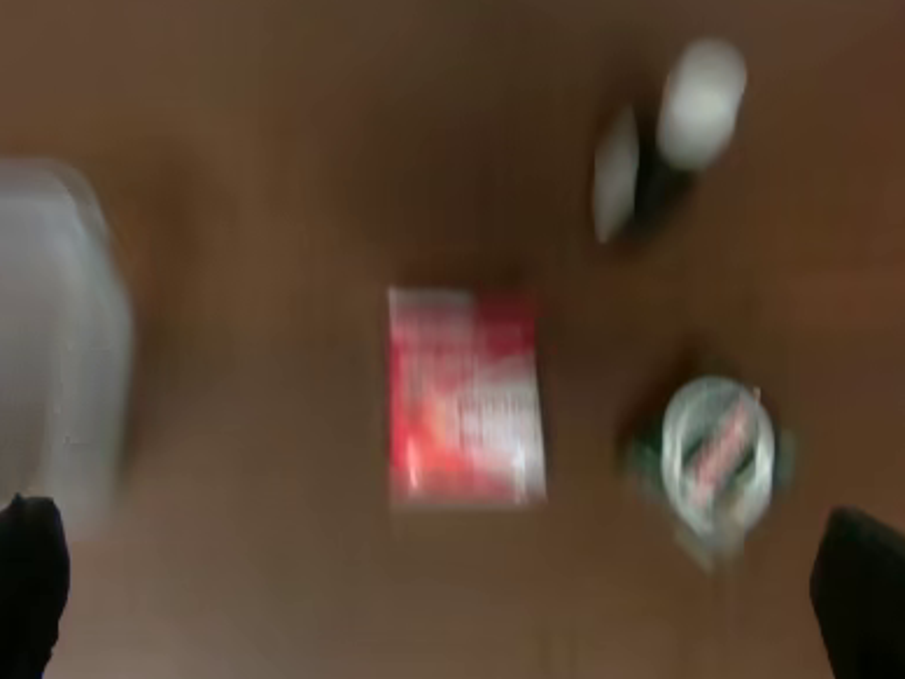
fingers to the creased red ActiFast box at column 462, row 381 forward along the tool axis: 22 centimetres.
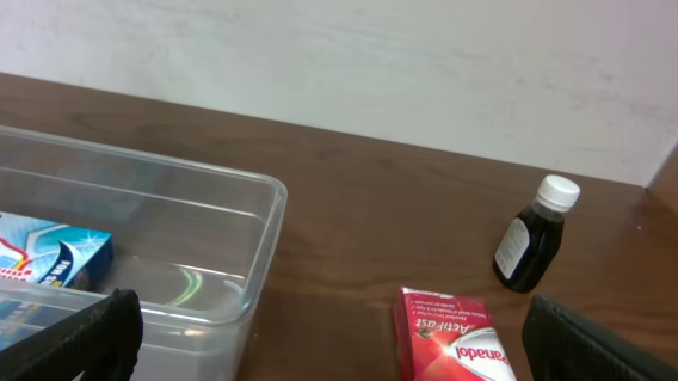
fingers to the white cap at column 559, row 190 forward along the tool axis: 22 centimetres.
